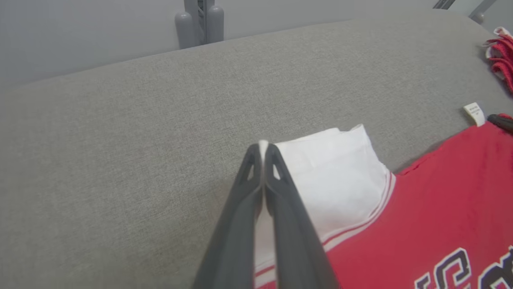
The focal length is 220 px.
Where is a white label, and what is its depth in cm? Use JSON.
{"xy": [472, 109], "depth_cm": 29.3}
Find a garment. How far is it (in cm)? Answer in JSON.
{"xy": [460, 234], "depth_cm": 20.3}
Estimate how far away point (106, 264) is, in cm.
15.2
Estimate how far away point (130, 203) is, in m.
0.175
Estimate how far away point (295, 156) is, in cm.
14.2
